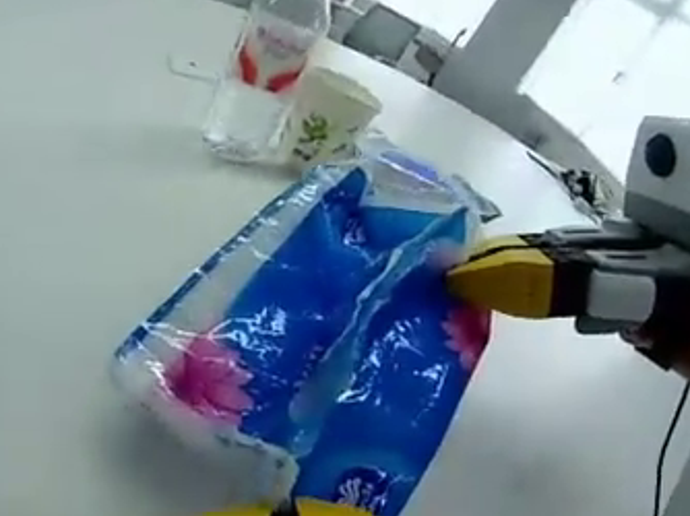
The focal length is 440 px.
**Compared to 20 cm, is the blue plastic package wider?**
no

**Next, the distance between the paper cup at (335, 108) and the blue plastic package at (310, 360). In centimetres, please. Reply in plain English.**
Just about 24.3 cm.

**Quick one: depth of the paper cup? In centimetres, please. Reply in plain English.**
The paper cup sits about 30.6 cm away.

